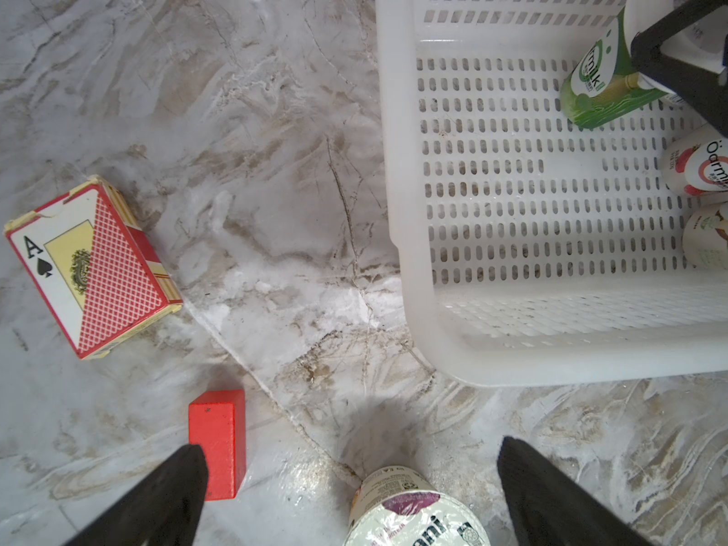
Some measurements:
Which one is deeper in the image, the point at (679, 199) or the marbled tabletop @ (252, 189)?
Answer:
the point at (679, 199)
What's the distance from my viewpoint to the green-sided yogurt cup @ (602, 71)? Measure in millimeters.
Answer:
213 mm
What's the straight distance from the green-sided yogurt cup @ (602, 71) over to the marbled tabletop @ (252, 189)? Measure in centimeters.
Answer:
25.0 cm
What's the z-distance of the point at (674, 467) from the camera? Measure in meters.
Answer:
0.256 m
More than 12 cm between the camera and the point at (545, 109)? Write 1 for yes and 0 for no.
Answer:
1
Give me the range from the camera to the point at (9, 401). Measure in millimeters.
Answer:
195 mm
